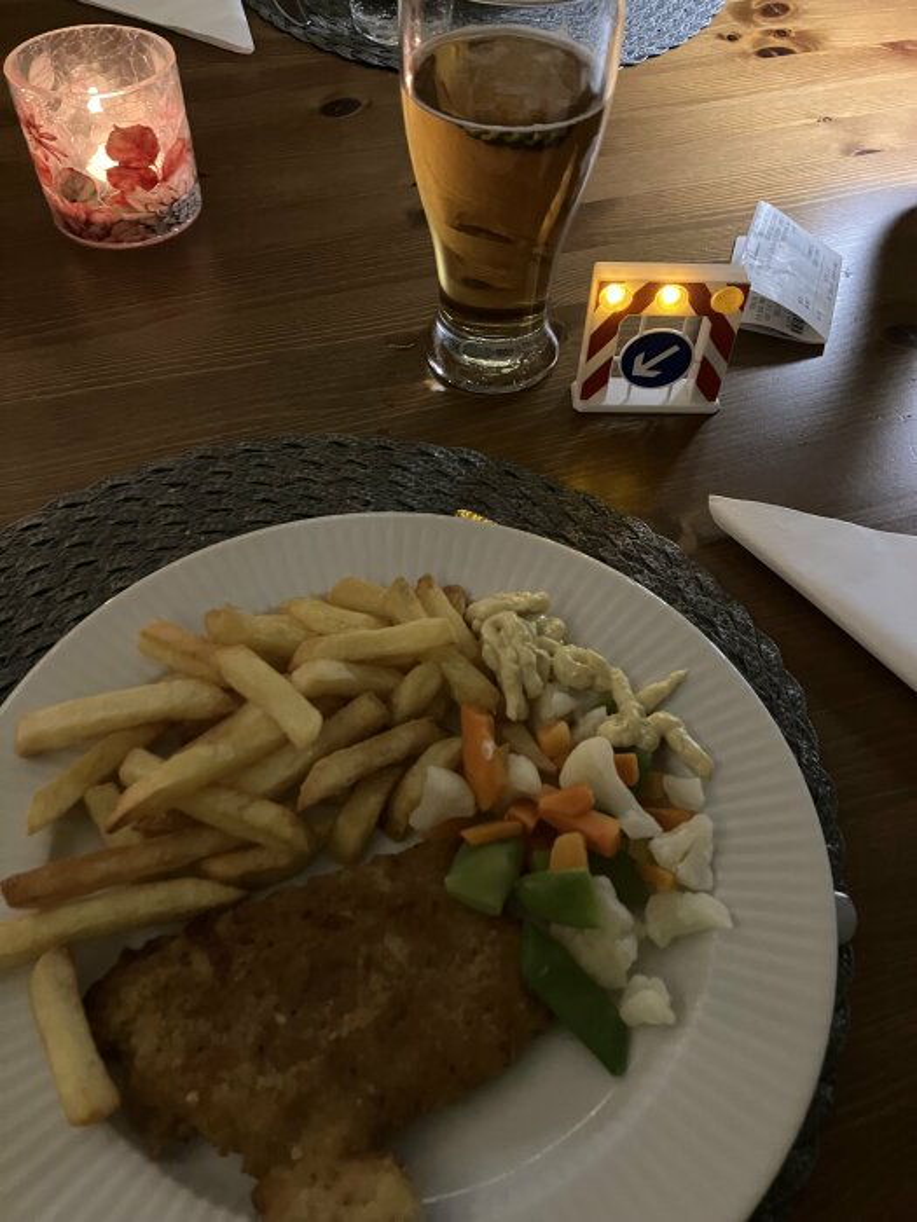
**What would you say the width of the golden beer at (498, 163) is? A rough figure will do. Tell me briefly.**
66 mm

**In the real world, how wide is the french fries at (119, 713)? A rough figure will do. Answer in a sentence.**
That'd be about 12 mm.

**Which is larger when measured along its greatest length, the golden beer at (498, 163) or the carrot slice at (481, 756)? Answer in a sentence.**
It's the golden beer.

